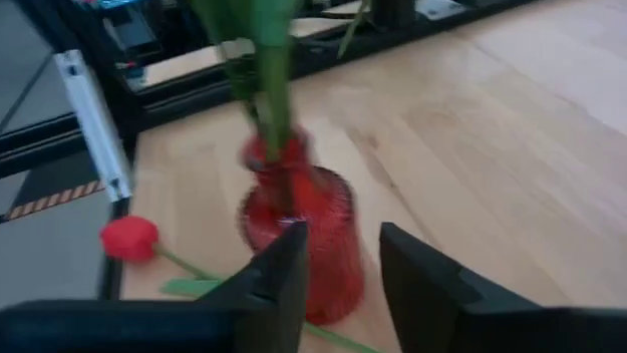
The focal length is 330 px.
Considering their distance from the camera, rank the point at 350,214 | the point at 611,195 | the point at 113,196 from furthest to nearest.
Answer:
the point at 113,196
the point at 611,195
the point at 350,214

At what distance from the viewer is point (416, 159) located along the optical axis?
0.282 meters

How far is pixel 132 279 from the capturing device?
24.7 cm

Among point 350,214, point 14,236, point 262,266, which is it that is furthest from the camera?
point 14,236

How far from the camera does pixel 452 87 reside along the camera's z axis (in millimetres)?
343

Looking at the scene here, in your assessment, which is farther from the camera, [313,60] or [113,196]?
[313,60]

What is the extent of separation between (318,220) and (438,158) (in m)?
0.168

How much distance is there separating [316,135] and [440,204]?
0.453 feet

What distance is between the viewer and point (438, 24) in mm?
414

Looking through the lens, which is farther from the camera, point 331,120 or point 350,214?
point 331,120

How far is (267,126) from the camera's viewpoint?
116 millimetres

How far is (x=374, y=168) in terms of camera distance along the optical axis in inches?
11.14

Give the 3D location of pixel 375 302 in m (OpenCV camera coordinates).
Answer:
(0.040, 0.080, 0.205)

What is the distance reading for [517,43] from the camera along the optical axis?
37.9cm

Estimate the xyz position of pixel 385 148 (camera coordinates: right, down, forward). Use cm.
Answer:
(6.6, -2.5, 29.7)

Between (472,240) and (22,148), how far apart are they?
0.470 m

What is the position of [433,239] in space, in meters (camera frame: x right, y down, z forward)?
(0.085, 0.044, 0.228)

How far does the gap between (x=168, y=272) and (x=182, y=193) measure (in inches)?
3.29

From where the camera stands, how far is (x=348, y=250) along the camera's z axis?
0.168m

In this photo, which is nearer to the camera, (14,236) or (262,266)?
(262,266)

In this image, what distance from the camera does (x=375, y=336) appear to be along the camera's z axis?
191 millimetres

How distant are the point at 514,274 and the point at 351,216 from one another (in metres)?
0.124

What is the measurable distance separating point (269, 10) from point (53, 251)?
5.862ft
